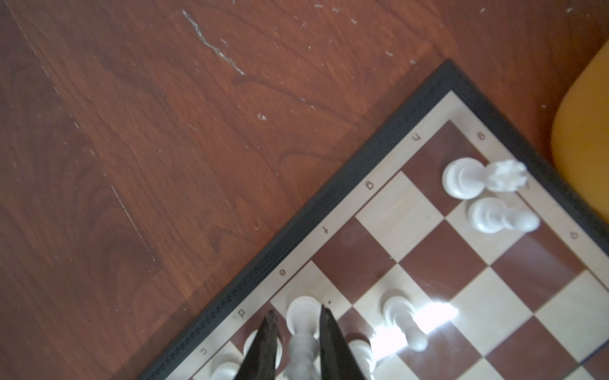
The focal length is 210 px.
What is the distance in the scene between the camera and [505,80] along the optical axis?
12.0 centimetres

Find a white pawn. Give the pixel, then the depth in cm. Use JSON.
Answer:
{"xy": [400, 313], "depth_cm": 10.6}

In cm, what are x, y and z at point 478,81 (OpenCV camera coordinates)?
(10.2, -6.2, 12.1)

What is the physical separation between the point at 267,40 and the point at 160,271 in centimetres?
15.3

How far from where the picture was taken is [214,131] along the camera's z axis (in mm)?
134

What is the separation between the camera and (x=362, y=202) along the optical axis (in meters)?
0.113

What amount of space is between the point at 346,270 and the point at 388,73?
0.109 meters

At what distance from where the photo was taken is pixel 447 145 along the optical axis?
10.8 centimetres

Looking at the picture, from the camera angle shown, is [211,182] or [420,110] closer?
[420,110]

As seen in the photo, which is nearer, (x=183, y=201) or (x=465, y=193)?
(x=465, y=193)

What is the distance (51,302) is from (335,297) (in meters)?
0.196

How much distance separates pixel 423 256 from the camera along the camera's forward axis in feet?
0.365

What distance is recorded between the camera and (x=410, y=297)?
113mm

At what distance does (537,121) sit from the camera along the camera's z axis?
11.9 centimetres

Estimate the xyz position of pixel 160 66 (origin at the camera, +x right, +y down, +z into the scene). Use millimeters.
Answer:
(-88, -78, 135)

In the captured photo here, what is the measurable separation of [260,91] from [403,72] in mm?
85

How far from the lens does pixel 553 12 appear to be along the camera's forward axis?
0.117 m
